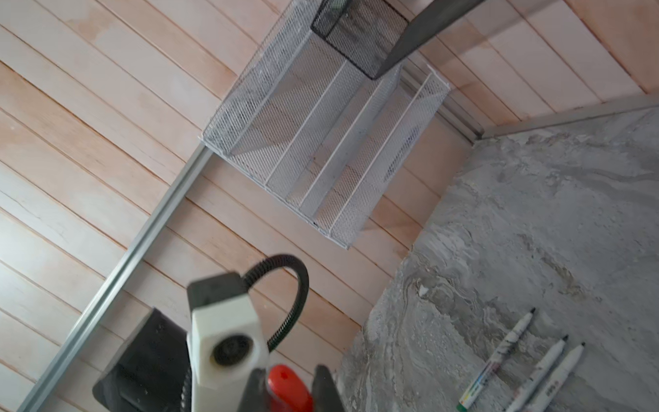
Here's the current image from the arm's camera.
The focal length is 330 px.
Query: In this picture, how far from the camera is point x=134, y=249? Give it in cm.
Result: 56.4
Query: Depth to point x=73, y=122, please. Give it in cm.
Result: 55.1
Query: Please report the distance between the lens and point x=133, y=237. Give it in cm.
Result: 58.9
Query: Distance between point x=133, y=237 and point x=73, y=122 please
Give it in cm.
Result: 22.5
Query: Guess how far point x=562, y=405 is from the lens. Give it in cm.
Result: 32.8
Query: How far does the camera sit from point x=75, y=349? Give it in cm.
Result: 54.4
